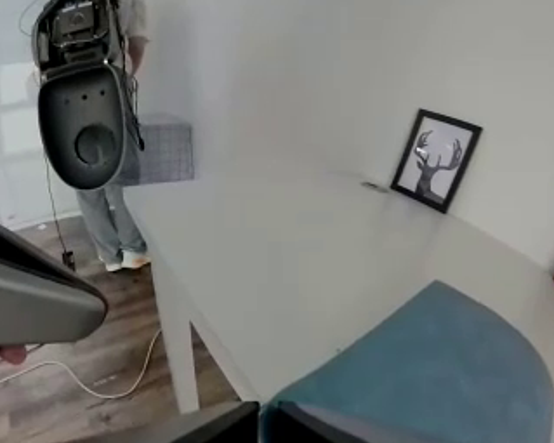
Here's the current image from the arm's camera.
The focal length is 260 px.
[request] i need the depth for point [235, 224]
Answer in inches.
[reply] 11.7 inches, roughly.
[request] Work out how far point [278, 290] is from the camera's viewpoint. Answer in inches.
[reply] 8.0 inches, roughly.
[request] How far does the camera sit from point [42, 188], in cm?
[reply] Its depth is about 190.2 centimetres.
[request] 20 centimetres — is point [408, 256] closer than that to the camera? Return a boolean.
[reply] False
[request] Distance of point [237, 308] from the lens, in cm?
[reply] It's 17.9 centimetres away.
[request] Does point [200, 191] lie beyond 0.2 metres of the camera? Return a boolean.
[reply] True
